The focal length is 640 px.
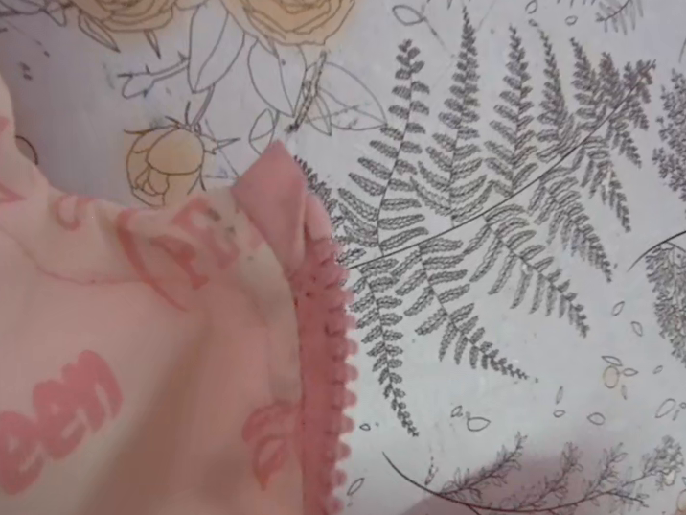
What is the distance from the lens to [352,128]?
166 mm

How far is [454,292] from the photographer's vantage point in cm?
18.4

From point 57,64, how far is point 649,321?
200mm

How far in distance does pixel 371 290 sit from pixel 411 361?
23mm

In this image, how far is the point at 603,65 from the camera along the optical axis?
0.215m

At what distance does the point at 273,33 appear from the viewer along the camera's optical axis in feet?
0.507

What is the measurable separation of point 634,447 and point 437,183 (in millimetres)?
119

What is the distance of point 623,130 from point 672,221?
0.038 meters

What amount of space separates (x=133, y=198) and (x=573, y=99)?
0.460 ft

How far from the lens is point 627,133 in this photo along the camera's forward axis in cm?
22.2

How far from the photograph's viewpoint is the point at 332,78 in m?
0.163

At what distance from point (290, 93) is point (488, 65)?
0.211 feet

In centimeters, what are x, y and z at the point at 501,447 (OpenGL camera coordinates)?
(4.7, -5.4, -19.4)

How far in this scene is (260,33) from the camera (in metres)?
0.153

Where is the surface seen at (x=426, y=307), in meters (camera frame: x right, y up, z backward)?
(0.022, -0.014, -0.180)

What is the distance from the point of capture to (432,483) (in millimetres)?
181

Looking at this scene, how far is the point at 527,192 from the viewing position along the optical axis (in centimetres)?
19.8

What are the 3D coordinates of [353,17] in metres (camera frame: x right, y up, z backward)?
(0.002, 0.056, -0.166)
